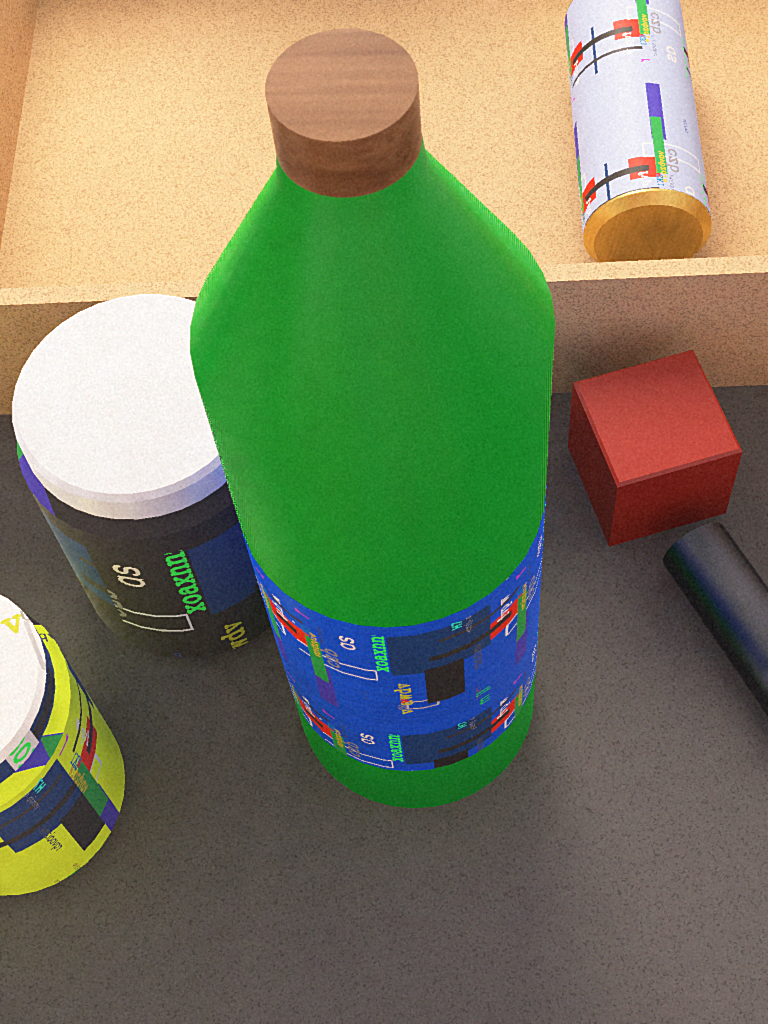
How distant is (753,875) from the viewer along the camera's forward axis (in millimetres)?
521

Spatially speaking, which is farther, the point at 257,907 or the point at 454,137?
the point at 454,137

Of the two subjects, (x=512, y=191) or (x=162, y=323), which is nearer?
(x=162, y=323)

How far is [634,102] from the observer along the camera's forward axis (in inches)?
24.61

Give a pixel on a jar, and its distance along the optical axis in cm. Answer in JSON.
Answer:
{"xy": [137, 478], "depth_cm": 47.3}

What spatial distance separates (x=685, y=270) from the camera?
0.56 m

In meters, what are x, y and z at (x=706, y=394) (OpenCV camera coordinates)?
(0.121, -0.044, 0.561)

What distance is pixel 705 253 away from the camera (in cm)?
65.0

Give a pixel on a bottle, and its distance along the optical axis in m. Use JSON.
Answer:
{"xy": [383, 429], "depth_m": 0.331}

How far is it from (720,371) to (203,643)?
0.775ft

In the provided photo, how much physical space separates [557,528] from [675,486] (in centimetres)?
5.5

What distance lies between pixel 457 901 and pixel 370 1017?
0.161 ft

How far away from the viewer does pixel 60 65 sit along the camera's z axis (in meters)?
0.73

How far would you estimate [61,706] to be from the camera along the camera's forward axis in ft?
1.55

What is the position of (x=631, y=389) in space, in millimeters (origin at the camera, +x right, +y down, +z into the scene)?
(93, -46, 564)

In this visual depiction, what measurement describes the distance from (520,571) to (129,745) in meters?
0.21

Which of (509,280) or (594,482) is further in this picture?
(594,482)

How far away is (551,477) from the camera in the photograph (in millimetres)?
604

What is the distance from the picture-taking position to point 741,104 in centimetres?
69.1
